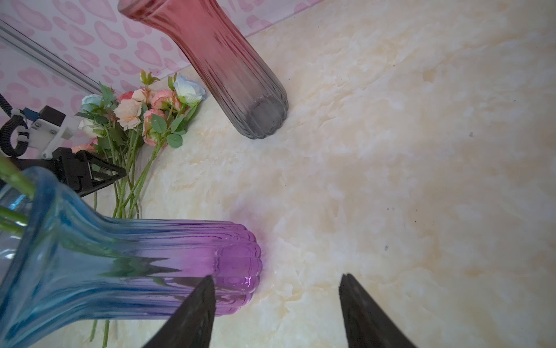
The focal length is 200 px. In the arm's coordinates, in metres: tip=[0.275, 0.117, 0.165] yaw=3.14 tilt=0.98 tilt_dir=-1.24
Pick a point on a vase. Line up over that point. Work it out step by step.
Vase: pixel (93, 266)
Where the gripper would land: (335, 276)
Offset right in the picture ≈ -0.103 m
Offset up in the picture ≈ 0.009 m
Picture right, in the arm's axes = (cos(yaw), sin(yaw)) = (cos(3.14), sin(3.14)) = (-1.000, 0.002)
Picture up, in the arm's axes = (-sin(yaw), cos(yaw)) = (-0.002, -1.000)
Move = offset right · picture right + offset up · picture up = -0.103 · (-1.000, 0.002) + 0.009 · (-0.002, -1.000) = (0.103, -0.009) m
Goal = tip + move = (0.275, 0.117) + (0.103, -0.009) = (0.378, 0.108) m
Distance to move = √(0.103² + (-0.009)²) = 0.103 m
Lined up before the move (within 0.02 m)? 0.103 ≥ 0.02, so no
